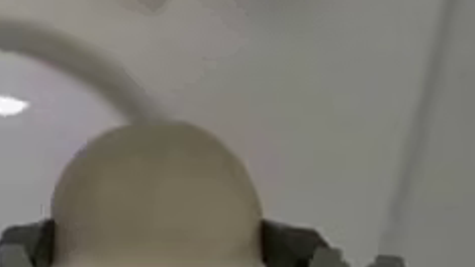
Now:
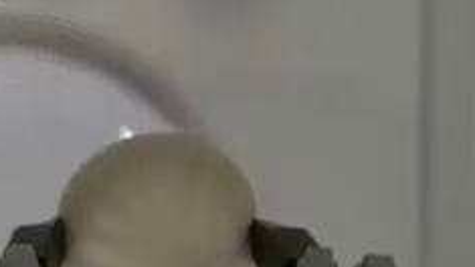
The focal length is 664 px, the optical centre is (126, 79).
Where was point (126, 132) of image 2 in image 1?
hidden
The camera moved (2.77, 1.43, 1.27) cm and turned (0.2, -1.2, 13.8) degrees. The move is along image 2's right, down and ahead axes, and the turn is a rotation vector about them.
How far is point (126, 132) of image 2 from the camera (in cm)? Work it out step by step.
Match in image 1: hidden, so can't triangulate
Depth ≈ 42.3 cm
